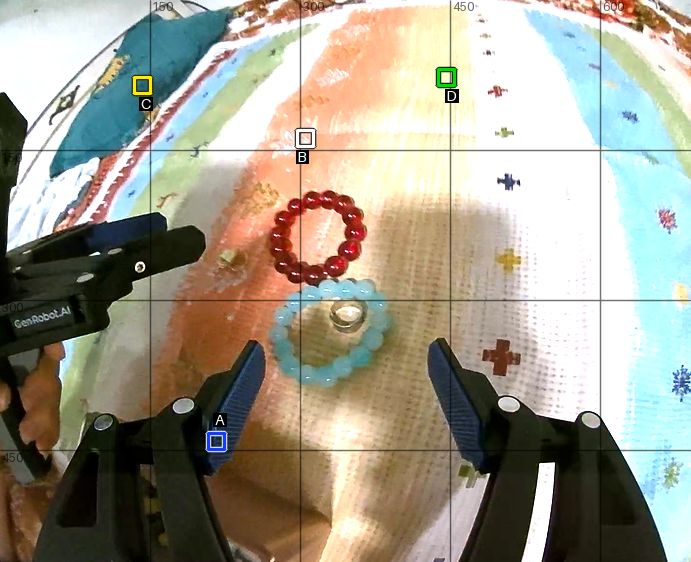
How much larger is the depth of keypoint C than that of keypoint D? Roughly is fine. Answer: 214mm
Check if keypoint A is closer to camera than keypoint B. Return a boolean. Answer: true
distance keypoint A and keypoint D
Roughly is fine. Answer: 337mm
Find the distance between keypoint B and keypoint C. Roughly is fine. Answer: 567mm
